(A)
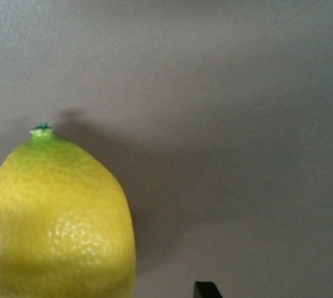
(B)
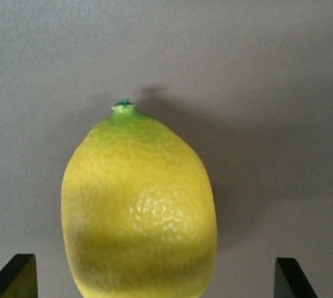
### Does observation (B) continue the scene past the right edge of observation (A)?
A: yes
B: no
B: no

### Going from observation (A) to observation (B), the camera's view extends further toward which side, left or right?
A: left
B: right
A: left

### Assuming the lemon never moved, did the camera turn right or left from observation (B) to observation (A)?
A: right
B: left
A: right

